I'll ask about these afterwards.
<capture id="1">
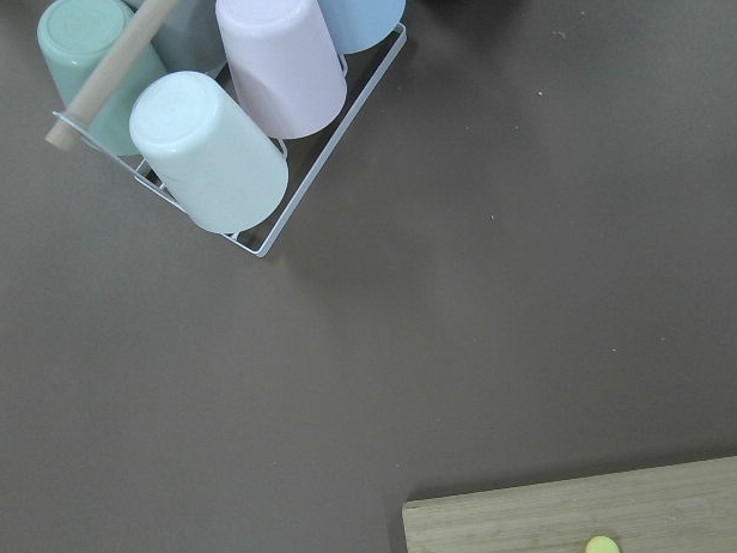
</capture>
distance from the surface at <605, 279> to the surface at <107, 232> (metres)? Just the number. 0.403
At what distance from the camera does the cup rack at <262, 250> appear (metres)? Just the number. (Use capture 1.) 0.445
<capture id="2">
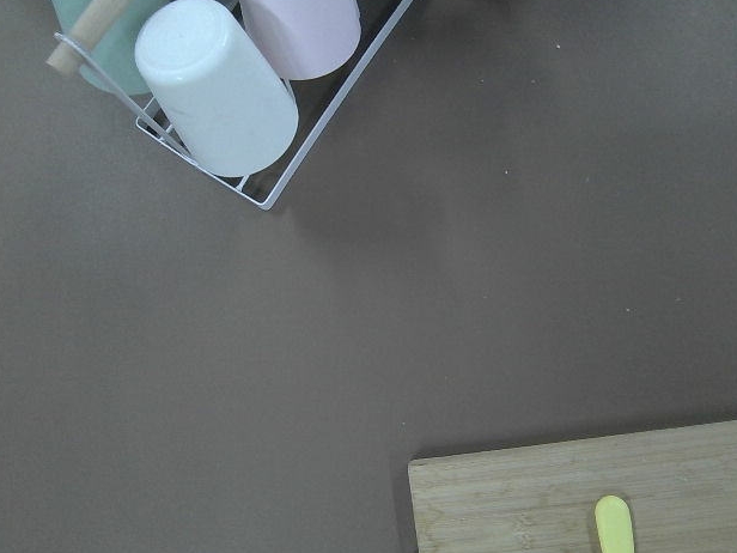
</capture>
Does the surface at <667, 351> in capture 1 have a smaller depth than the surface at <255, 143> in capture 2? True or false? false
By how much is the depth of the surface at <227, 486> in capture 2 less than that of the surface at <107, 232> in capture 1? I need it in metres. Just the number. 0.064
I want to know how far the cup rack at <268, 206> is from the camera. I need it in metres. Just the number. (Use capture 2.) 0.432
